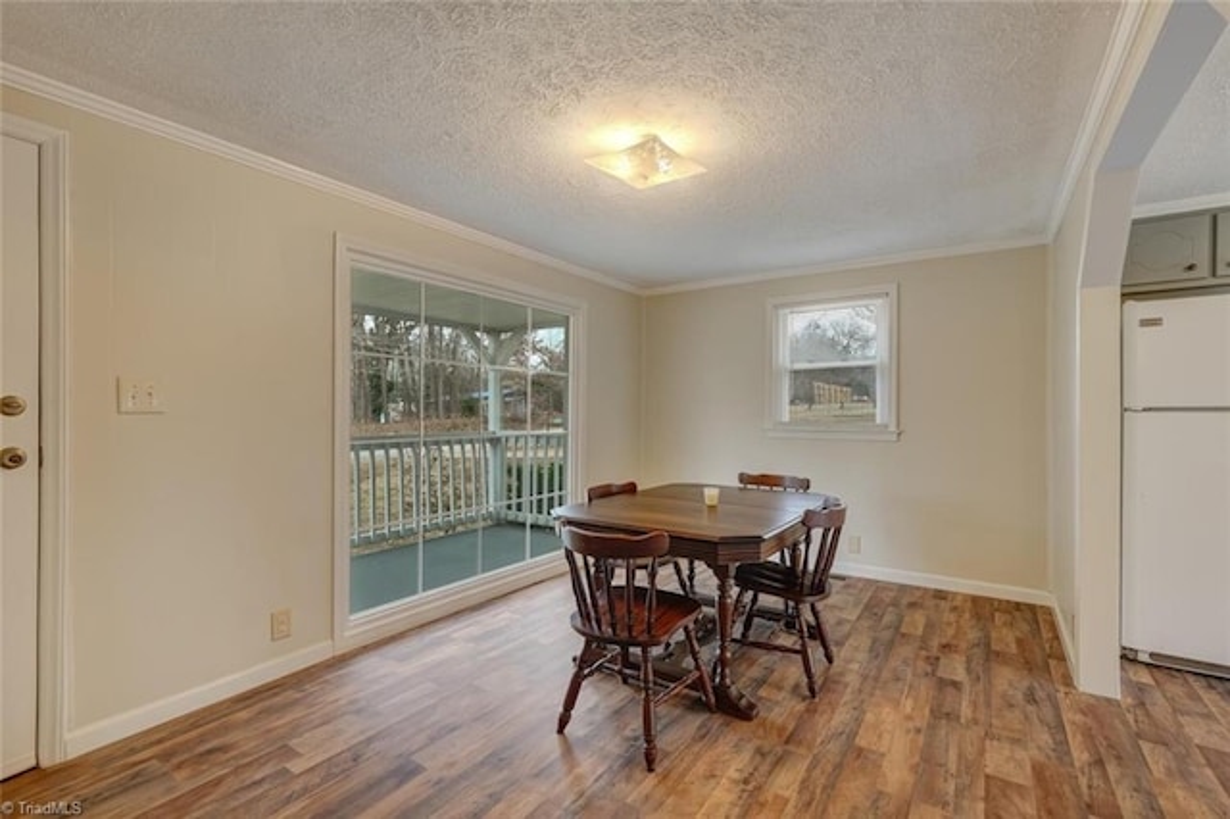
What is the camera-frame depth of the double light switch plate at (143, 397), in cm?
218.0
